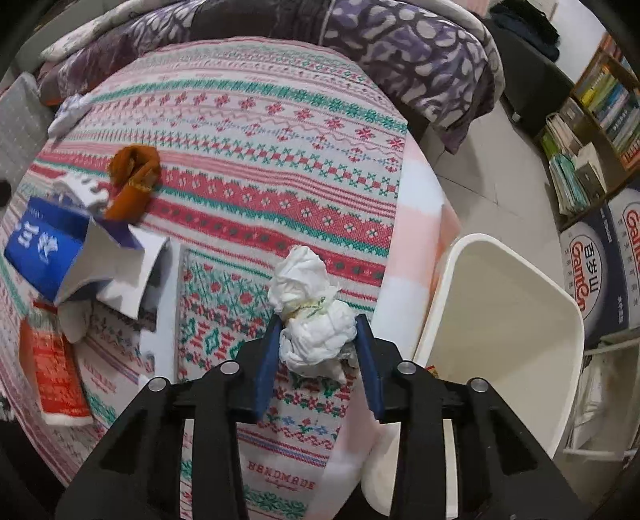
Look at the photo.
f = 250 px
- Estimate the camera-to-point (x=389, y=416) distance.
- around 2.5 inches
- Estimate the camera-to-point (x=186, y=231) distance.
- around 5.9 inches
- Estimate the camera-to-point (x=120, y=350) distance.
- around 4.6 inches
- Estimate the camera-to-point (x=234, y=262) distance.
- around 5.7 inches
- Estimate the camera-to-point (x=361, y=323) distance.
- around 4.3 inches
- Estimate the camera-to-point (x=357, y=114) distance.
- around 7.9 inches
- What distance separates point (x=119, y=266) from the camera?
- around 4.5 inches
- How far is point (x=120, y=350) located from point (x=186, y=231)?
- around 3.8 inches
